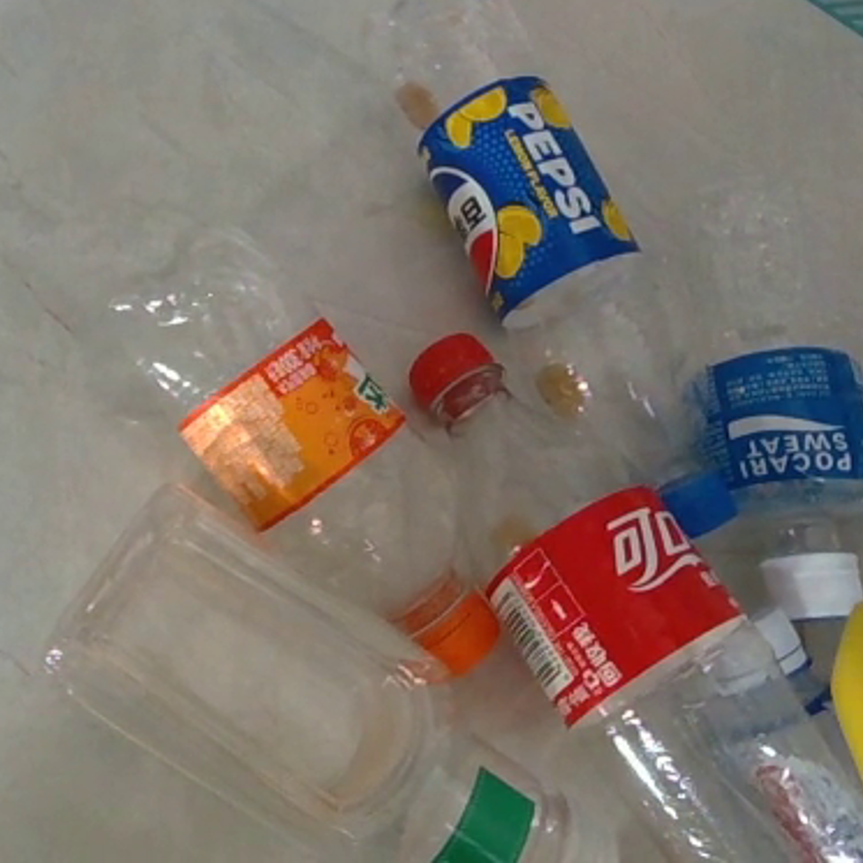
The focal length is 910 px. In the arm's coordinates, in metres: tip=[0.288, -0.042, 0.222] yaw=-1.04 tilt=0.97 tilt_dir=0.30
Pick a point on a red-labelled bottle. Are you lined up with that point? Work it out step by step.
Red-labelled bottle: pixel (618, 609)
Where the gripper would land if lowered vertically: (167, 736)
Gap right in the picture ≈ 0.113 m
Gap up in the picture ≈ 0.031 m
Picture right, in the arm's axes = (cos(yaw), sin(yaw)) = (cos(-1.04), sin(-1.04)) = (0.506, -0.862)
Picture up, in the arm's axes = (-sin(yaw), cos(yaw)) = (0.862, 0.506)
Move = gap right * picture right + gap up * picture up = 0.113 * (0.506, -0.862) + 0.031 * (0.862, 0.506) = (0.084, -0.082) m
New position = tip + move = (0.288, -0.042) + (0.084, -0.082) = (0.372, -0.124) m
Distance to move = sqrt(0.084^2 + (-0.082)^2) = 0.117 m
Lined up (within 0.02 m)? 0.117 >= 0.02, so no
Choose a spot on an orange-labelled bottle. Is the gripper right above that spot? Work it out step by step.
Orange-labelled bottle: pixel (292, 424)
Where the gripper would land if lowered vertically: (167, 736)
Gap right in the picture ≈ 0.025 m
Gap up in the picture ≈ 0.082 m
Picture right, in the arm's axes = (cos(yaw), sin(yaw)) = (cos(-1.04), sin(-1.04)) = (0.506, -0.862)
Picture up, in the arm's axes = (-sin(yaw), cos(yaw)) = (0.862, 0.506)
Move = gap right * picture right + gap up * picture up = 0.025 * (0.506, -0.862) + 0.082 * (0.862, 0.506) = (0.083, 0.020) m
New position = tip + move = (0.288, -0.042) + (0.083, 0.020) = (0.371, -0.022) m
Distance to move = sqrt(0.083^2 + 0.020^2) = 0.085 m
Lined up (within 0.02 m)? 0.085 >= 0.02, so no
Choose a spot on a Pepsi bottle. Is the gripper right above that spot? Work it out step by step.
Pepsi bottle: pixel (526, 204)
Where the gripper would land if lowered vertically: (167, 736)
Gap right in the picture ≈ 0.102 m
Gap up in the picture ≈ 0.168 m
Picture right, in the arm's axes = (cos(yaw), sin(yaw)) = (cos(-1.04), sin(-1.04)) = (0.506, -0.862)
Picture up, in the arm's axes = (-sin(yaw), cos(yaw)) = (0.862, 0.506)
Move = gap right * picture right + gap up * picture up = 0.102 * (0.506, -0.862) + 0.168 * (0.862, 0.506) = (0.196, -0.003) m
New position = tip + move = (0.288, -0.042) + (0.196, -0.003) = (0.484, -0.045) m
Distance to move = sqrt(0.196^2 + (-0.003)^2) = 0.196 m
Lined up (within 0.02 m)? 0.196 >= 0.02, so no
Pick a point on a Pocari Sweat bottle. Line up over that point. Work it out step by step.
Pocari Sweat bottle: pixel (780, 424)
Where the gripper would land if lowered vertically: (167, 736)
Gap right in the picture ≈ 0.189 m
Gap up in the picture ≈ 0.095 m
Picture right, in the arm's axes = (cos(yaw), sin(yaw)) = (cos(-1.04), sin(-1.04)) = (0.506, -0.862)
Picture up, in the arm's axes = (-sin(yaw), cos(yaw)) = (0.862, 0.506)
Move = gap right * picture right + gap up * picture up = 0.189 * (0.506, -0.862) + 0.095 * (0.862, 0.506) = (0.178, -0.115) m
New position = tip + move = (0.288, -0.042) + (0.178, -0.115) = (0.466, -0.157) m
Distance to move = sqrt(0.178^2 + (-0.115)^2) = 0.212 m
Lined up to begin with (within 0.02 m)? 0.212 >= 0.02, so no
